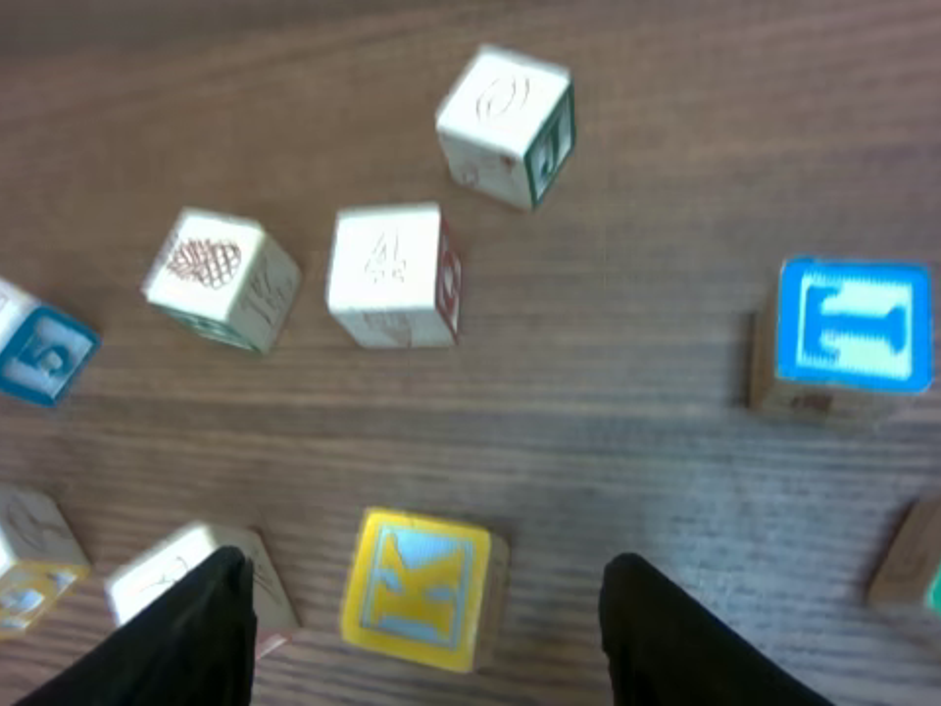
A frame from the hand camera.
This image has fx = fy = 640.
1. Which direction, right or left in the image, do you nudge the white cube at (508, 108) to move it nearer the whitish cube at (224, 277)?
Left
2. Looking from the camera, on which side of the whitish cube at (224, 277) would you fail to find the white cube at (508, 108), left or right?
Left
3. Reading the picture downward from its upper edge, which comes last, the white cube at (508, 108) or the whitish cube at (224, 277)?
The whitish cube
